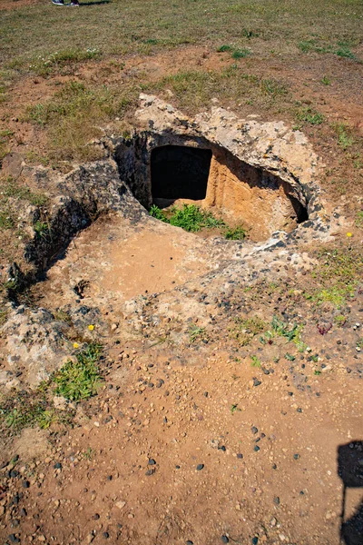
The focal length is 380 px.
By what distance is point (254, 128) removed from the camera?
12820 mm

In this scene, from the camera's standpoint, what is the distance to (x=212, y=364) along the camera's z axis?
7.20 meters

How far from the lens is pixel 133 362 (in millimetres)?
7262

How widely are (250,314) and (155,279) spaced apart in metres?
2.97

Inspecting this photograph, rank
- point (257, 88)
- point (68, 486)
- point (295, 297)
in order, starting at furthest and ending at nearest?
point (257, 88) → point (295, 297) → point (68, 486)

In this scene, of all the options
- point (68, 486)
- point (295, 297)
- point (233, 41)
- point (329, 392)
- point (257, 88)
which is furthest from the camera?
point (233, 41)

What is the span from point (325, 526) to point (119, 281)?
670 cm

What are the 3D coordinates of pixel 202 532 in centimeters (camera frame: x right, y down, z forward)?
(29, 359, 522)

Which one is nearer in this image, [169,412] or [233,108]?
[169,412]

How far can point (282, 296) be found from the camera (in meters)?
8.32

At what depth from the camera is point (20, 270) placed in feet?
29.2

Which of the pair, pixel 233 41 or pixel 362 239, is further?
pixel 233 41

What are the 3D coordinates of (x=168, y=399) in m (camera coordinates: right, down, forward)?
(-0.23, 2.24, 6.69)

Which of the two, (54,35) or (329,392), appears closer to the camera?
(329,392)

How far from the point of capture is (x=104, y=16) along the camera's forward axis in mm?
25156

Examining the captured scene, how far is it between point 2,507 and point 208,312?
4851 mm

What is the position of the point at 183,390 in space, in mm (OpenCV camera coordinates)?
(41, 2116, 6812)

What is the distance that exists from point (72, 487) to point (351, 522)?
401 cm

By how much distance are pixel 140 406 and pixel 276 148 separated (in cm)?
918

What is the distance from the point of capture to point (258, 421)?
6.41 meters

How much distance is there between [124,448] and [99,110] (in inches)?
460

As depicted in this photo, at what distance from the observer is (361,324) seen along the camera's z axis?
7652mm

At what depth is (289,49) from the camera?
18.3 m
